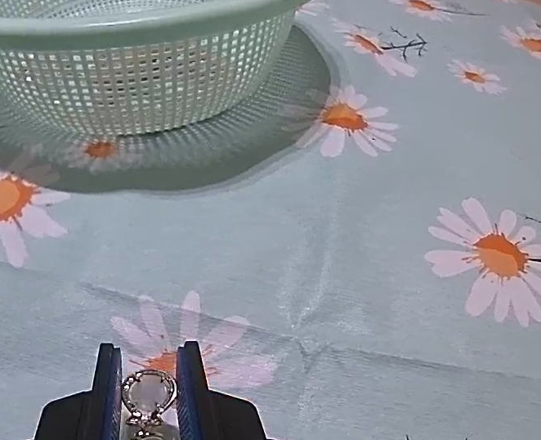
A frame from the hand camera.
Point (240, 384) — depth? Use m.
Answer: ~0.148 meters
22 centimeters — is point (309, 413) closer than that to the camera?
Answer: yep
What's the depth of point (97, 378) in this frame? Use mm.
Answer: ~99 millimeters
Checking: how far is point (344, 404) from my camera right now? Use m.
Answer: ~0.146 meters
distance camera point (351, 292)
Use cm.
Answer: ~17.2 centimeters
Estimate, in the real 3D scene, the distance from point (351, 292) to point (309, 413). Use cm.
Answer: ~4.5 centimeters
